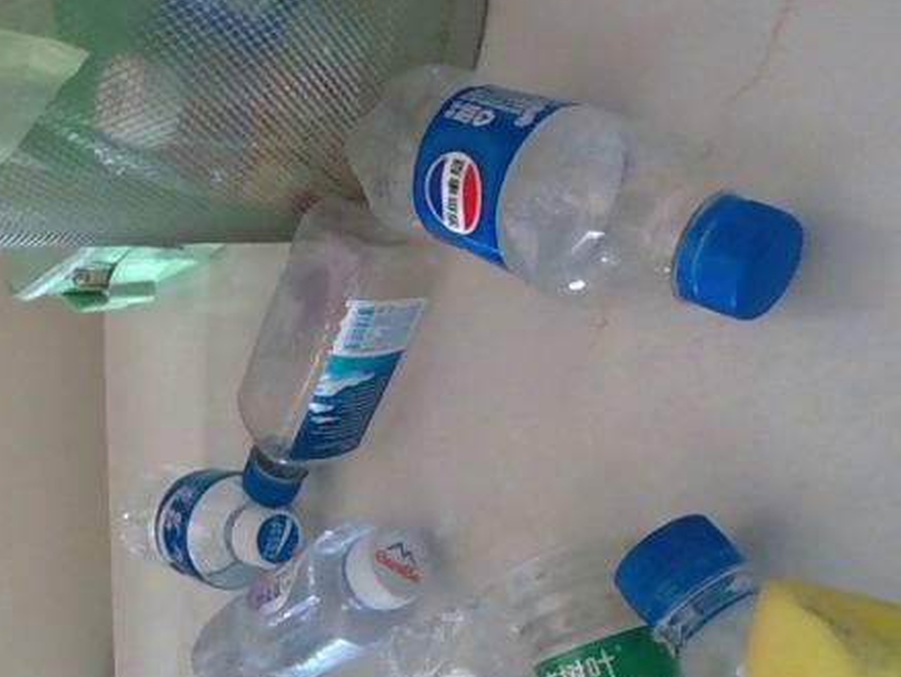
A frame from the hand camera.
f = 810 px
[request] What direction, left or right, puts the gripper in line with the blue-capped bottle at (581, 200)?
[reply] right
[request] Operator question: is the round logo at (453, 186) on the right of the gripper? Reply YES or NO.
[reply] YES.
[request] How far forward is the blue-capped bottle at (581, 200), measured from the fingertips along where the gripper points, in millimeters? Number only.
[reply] 146
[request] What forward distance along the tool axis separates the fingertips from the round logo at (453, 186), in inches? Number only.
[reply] 7.2
